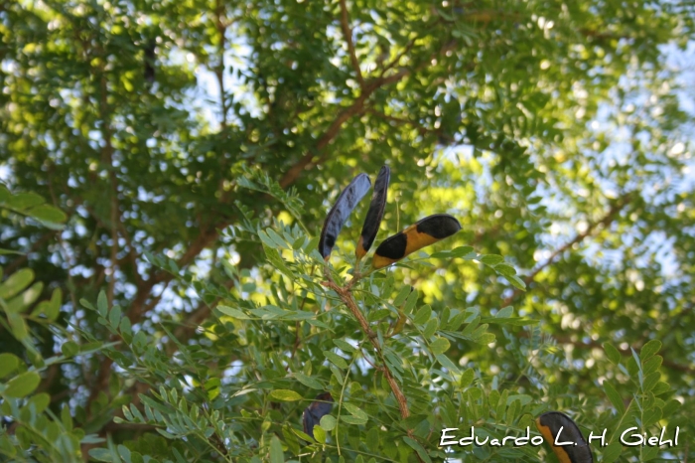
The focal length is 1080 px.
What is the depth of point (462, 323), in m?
1.000
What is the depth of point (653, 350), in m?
0.983
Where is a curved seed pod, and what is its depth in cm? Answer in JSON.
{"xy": [374, 213], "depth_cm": 95.1}
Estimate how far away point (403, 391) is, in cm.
101.4
